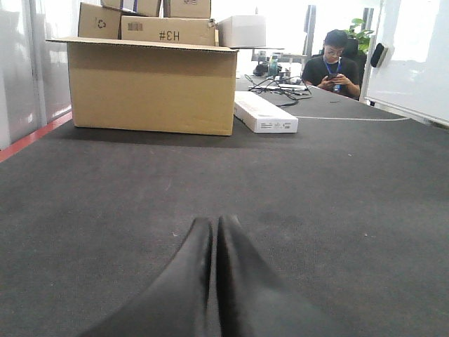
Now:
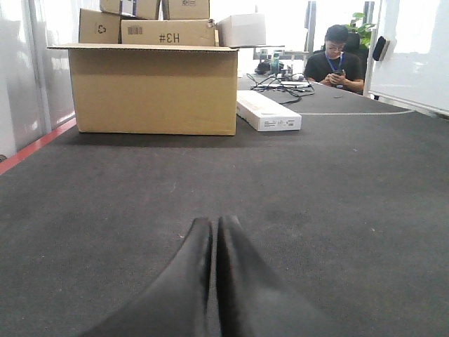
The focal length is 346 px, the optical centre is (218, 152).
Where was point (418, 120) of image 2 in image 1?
[413, 127]
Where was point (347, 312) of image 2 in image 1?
[338, 315]
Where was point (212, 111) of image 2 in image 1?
[209, 111]
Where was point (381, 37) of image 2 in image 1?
[379, 44]
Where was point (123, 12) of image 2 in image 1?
[123, 8]
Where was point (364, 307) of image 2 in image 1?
[355, 311]
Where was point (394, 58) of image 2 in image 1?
[391, 65]
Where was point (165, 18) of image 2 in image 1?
[165, 16]
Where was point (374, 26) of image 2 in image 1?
[373, 32]
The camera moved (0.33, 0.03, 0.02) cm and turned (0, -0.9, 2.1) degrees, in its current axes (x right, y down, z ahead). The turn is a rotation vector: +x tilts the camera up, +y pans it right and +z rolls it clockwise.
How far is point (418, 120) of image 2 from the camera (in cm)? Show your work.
Same point in image 1: (413, 127)
Lens distortion: small
Without the rotation = (413, 127) rotated by (0, 0.9, -2.1) degrees = (419, 119)
Disparity in x = 419 − 418 = 1 px, too small to triangulate
Estimated depth ≈ 122.1 cm
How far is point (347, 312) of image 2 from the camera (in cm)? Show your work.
Same point in image 1: (338, 315)
Lens distortion: small
Without the rotation = (338, 315) rotated by (0, 0.9, -2.1) degrees = (350, 311)
Disparity in x = 350 − 347 = 3 px, too small to triangulate
Estimated depth ≈ 35.1 cm
